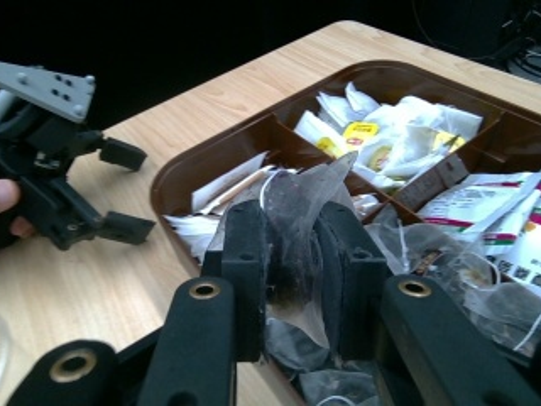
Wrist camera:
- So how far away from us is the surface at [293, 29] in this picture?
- 55.1 inches
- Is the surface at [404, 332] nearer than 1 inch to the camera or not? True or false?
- false
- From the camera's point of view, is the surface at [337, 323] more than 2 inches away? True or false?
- true
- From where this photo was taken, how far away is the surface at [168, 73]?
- 43.2 inches
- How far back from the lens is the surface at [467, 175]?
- 12.0 inches
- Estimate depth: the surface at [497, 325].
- 7.0 inches
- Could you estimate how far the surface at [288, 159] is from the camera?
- 12.4 inches
